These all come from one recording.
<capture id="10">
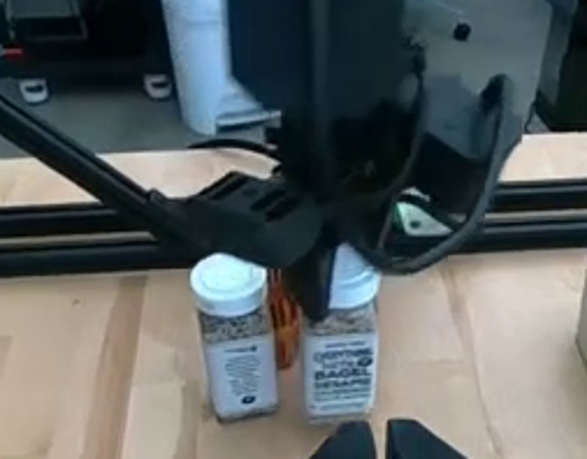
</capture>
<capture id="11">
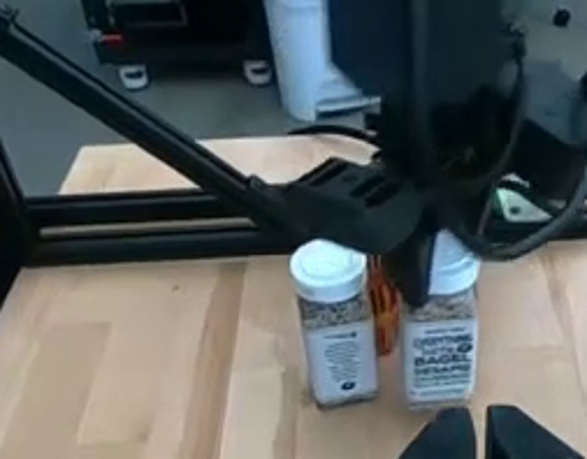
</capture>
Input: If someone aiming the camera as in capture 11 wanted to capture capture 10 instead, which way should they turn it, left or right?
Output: right
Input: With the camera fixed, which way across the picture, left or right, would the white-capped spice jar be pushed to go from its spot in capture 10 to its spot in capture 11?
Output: right
